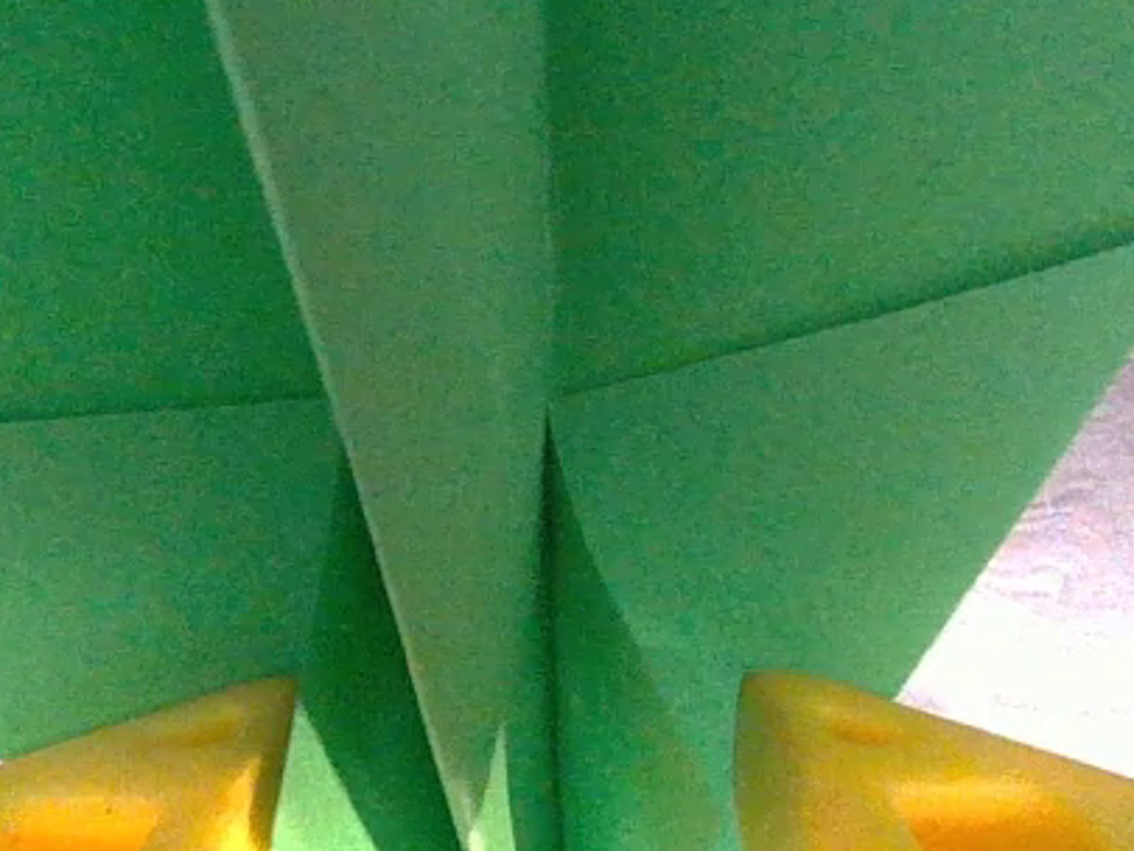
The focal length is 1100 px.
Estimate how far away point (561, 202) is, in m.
0.09
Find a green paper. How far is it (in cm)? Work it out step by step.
Location: (791, 505)
Edges: (589, 395), (935, 633)
Apparent size = √((935 − 589)² + (633 − 395)²) = 420 px
Physical size ≈ 3.3 cm
Depth = focal length × physical size / apparent size = 1100 × 3.3 / 420 = 8.6 cm
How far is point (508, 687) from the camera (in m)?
0.09
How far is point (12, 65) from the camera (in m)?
0.08
